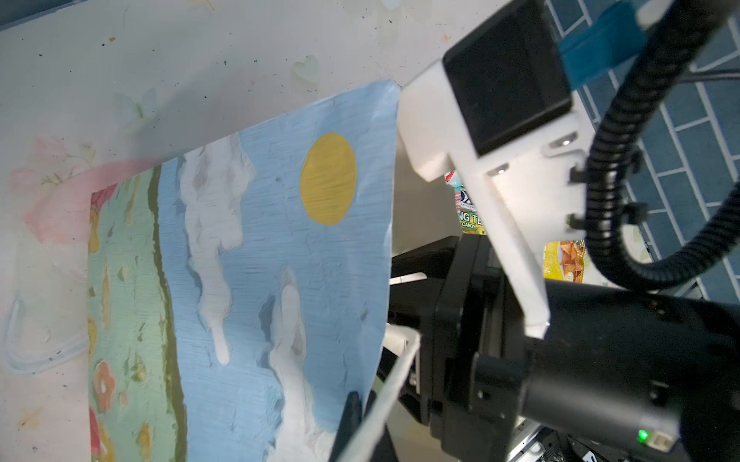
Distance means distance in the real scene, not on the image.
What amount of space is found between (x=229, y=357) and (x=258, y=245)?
0.185 ft

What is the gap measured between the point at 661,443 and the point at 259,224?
0.16 meters

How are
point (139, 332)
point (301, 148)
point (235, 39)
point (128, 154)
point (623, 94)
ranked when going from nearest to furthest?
point (623, 94) → point (301, 148) → point (139, 332) → point (128, 154) → point (235, 39)

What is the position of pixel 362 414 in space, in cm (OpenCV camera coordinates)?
(0.0, 4.8, 8.0)

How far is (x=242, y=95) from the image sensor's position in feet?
1.01

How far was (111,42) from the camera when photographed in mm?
282

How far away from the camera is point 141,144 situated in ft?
0.94

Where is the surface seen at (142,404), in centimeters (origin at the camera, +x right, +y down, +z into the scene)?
(-14.3, 9.6, 16.9)

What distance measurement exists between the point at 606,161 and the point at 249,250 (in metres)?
0.13

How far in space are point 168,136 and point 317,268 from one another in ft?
0.99

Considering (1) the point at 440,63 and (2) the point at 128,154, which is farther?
(2) the point at 128,154

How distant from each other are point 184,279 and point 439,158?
0.15 m

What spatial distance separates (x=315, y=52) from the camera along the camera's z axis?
1.078ft

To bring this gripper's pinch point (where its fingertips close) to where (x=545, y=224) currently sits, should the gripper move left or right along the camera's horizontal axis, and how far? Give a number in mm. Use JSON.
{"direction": "right", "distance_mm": 63}

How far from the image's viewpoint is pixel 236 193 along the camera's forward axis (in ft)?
0.42

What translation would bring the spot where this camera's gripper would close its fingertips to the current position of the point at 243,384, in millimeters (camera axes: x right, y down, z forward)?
(-57, 11, 30)

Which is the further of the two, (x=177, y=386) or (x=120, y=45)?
(x=120, y=45)

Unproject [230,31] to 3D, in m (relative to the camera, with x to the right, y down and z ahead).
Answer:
(-0.155, -0.240, 0.308)

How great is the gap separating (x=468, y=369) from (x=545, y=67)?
0.10 m

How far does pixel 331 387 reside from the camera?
0.326 ft

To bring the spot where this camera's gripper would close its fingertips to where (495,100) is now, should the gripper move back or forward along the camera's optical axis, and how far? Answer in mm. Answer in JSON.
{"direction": "back", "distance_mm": 17}

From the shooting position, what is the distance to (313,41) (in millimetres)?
328

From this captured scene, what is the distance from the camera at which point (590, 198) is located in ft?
0.27

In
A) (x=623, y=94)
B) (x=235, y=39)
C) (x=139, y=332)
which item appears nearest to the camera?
(x=623, y=94)

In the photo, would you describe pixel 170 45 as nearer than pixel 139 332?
No

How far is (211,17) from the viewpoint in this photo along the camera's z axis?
0.30 metres

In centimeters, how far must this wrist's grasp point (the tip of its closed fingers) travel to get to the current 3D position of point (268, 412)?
5.1
